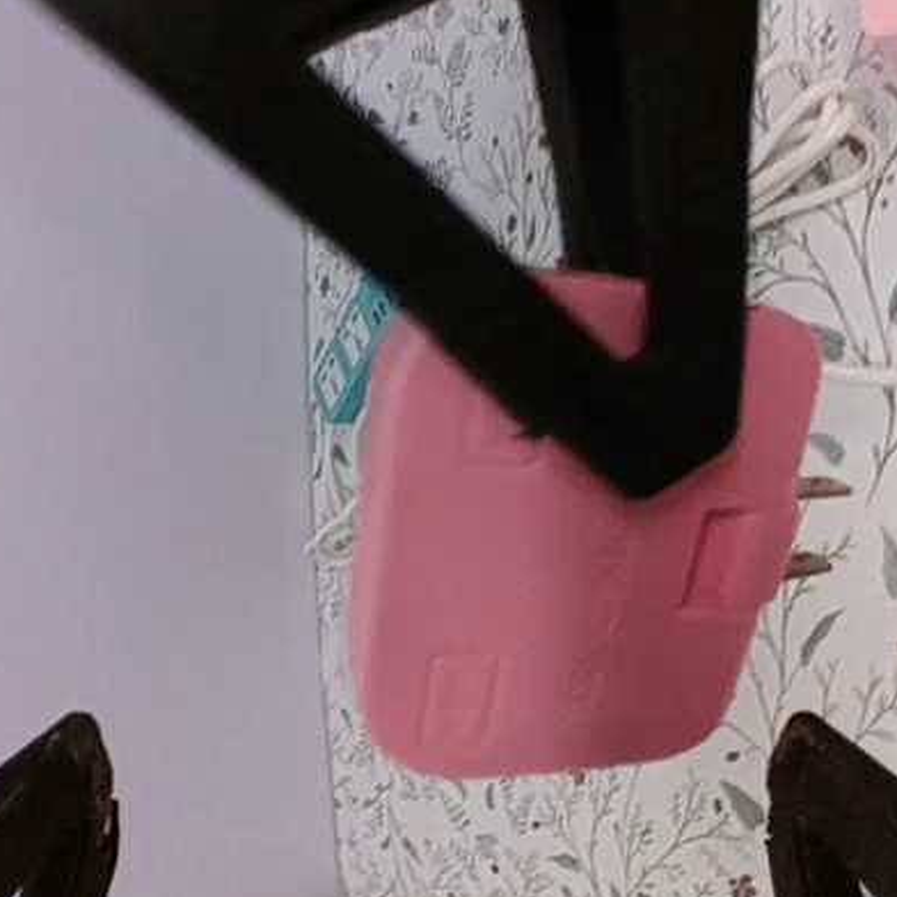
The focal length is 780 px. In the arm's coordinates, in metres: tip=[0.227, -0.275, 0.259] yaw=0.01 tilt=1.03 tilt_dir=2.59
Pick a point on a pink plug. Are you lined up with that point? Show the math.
Pink plug: at (570, 541)
Where the gripper would land if lowered vertically: (439, 773)
Gap right in the picture ~ 0.018 m
Gap up in the picture ~ 0.034 m
Picture right, in the arm's axes = (cos(yaw), sin(yaw)) = (cos(0.01), sin(0.01)) = (1.000, 0.010)
Picture up, in the arm's axes = (-sin(yaw), cos(yaw)) = (-0.010, 1.000)
Move = gap right * picture right + gap up * picture up = 0.018 * (1.000, 0.010) + 0.034 * (-0.010, 1.000) = (0.018, 0.034) m
Goal = tip + move = (0.227, -0.275) + (0.018, 0.034) = (0.245, -0.241) m
Length of the move = sqrt(0.018**2 + 0.034**2) = 0.038 m
Lined up (within 0.02 m)? 0.038 >= 0.02, so no
